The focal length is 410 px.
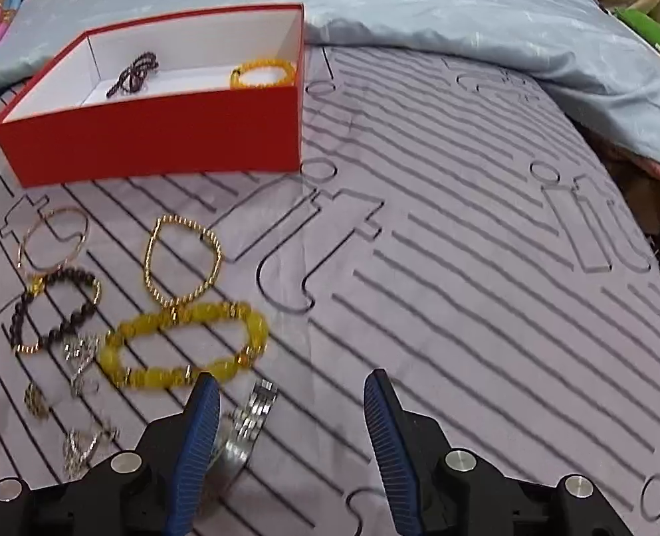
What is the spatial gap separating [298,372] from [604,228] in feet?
0.789

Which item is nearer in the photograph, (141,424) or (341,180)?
(141,424)

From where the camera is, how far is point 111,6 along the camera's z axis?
0.439 metres

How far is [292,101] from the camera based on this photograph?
0.224m

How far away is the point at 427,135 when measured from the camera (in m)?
0.303

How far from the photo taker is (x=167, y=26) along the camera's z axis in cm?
33.1

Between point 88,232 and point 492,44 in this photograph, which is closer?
point 88,232

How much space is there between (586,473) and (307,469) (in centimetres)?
14.0

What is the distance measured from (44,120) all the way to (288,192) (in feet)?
0.573

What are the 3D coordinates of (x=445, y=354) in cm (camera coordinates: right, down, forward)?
(5.8, 4.2, 19.6)

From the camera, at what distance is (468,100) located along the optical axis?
34.3 centimetres

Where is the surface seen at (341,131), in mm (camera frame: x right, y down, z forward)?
(10, -103, 301)

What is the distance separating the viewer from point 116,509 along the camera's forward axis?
57 mm

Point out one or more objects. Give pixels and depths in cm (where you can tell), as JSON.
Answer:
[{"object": "red box", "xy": [169, 141], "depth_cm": 24.0}, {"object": "gold bead chain", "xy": [182, 258]}, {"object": "dark bead string", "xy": [133, 77]}, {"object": "metal watch", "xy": [246, 426], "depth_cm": 17.2}, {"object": "orange bead bracelet", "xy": [264, 72]}, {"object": "chunky yellow bracelet", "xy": [182, 344]}]

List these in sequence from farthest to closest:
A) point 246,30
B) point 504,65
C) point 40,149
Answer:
point 504,65, point 246,30, point 40,149

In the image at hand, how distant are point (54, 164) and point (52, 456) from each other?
205 mm

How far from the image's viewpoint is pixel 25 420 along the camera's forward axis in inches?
6.29

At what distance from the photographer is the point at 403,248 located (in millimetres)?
234
